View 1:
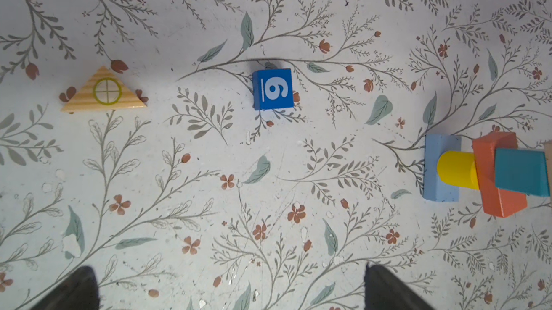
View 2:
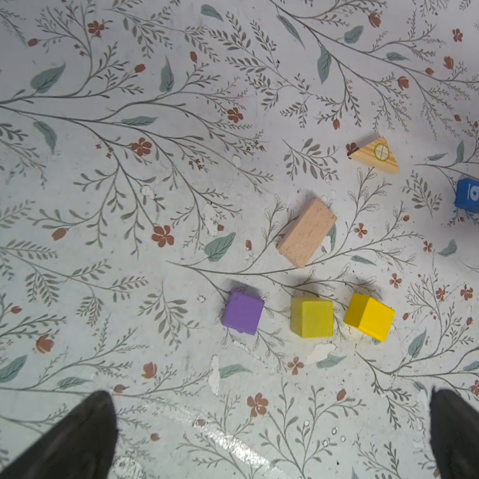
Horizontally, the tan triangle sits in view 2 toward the right.
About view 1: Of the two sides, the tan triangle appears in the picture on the left.
